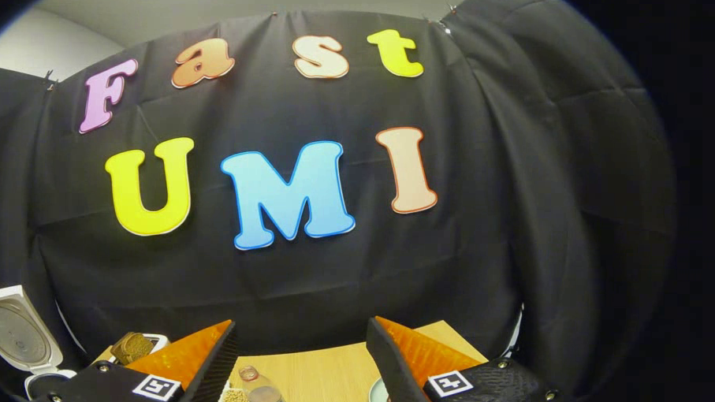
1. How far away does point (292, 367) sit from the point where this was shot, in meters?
It's 0.509 m away.
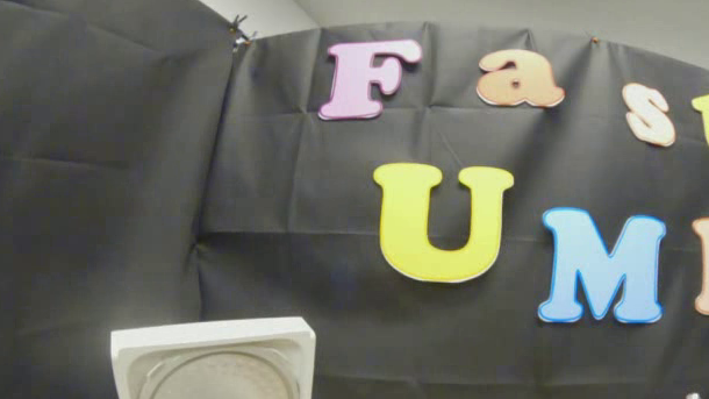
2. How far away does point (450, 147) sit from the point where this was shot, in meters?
It's 1.011 m away.
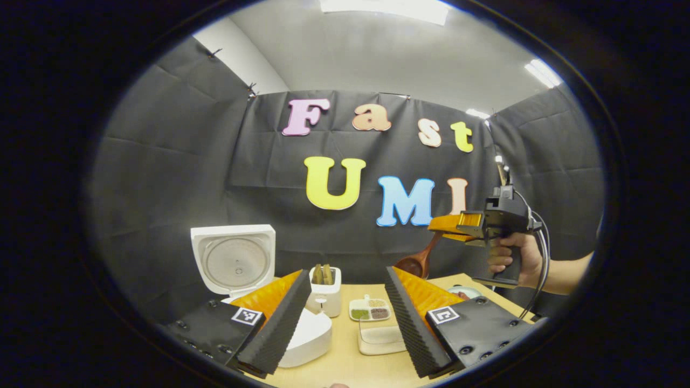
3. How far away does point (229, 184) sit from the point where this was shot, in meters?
It's 0.961 m away.
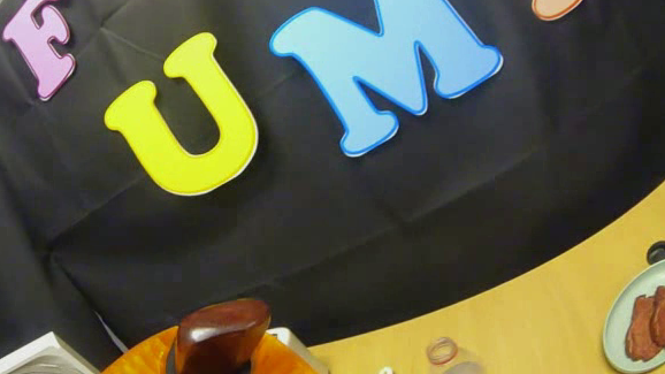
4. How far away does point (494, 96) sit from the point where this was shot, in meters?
It's 0.614 m away.
